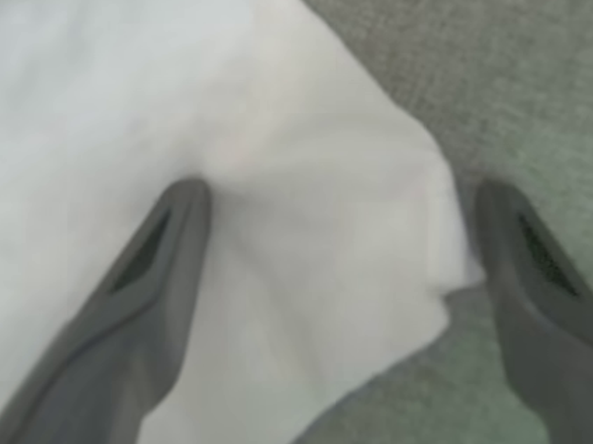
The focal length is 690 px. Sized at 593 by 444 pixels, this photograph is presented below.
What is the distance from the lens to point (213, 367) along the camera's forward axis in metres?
0.103

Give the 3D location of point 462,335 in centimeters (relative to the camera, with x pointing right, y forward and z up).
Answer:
(2.5, 10.3, -1.7)

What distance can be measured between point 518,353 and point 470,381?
0.020 metres

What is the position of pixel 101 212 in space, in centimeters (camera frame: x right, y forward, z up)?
(-2.7, 9.7, 0.1)

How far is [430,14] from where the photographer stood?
0.091 meters

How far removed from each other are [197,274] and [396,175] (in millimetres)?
30

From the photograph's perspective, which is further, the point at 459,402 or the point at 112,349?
the point at 459,402

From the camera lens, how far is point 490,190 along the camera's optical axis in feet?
0.313

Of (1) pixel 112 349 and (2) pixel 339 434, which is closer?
(1) pixel 112 349

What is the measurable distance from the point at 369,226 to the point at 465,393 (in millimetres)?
30

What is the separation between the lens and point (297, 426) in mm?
106

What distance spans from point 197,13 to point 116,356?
1.74 inches

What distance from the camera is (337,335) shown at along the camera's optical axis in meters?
0.102

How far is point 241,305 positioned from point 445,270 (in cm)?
3.0

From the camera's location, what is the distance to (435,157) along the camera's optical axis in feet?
0.307

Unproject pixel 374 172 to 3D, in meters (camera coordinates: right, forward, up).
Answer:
(0.011, 0.095, 0.007)

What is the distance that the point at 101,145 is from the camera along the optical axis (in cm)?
9.4

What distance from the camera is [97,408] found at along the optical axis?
7.5cm

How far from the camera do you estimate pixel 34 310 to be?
10.0 cm

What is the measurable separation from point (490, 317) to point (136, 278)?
0.168 ft
